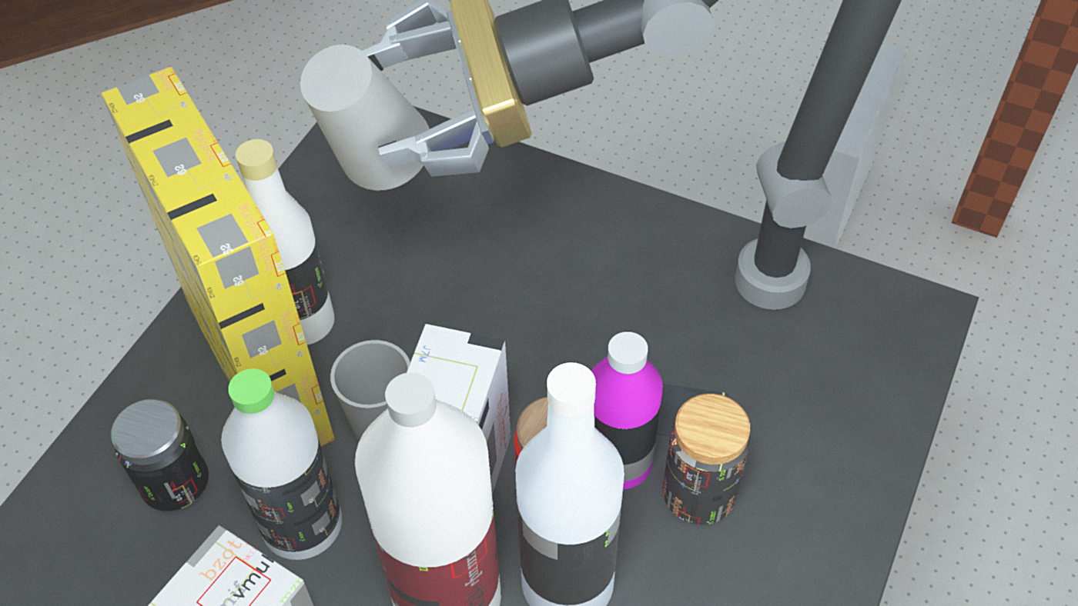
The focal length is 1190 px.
[request] Can you estimate how far the bottle located at (430, 499) is from the jar located at (159, 454)?
(A) 31 centimetres
(B) 7 centimetres
(C) 3 centimetres
(D) 15 centimetres
[reply] (A)
[request] Can you estimate how far the spot at pixel (261, 275) is from the spot at pixel (71, 367)?
(A) 525 centimetres
(B) 965 centimetres
(C) 156 centimetres
(D) 286 centimetres
[reply] (C)
[request] Can you estimate how far the spot at pixel (313, 538) is from the spot at pixel (788, 164)?
(A) 13 centimetres
(B) 101 centimetres
(C) 51 centimetres
(D) 25 centimetres
[reply] (C)
[request] Can you estimate how far the spot at pixel (771, 210) is from the spot at pixel (728, 84)?
(A) 92 centimetres
(B) 172 centimetres
(C) 321 centimetres
[reply] (B)
[request] Could you estimate how far the jar located at (159, 454) is from the camera?
(A) 54 centimetres
(B) 96 centimetres
[reply] (B)
[request] What distance is the bottle located at (430, 499) from the camera at?
(A) 76 centimetres
(B) 157 centimetres
(C) 665 centimetres
(D) 323 centimetres
[reply] (A)
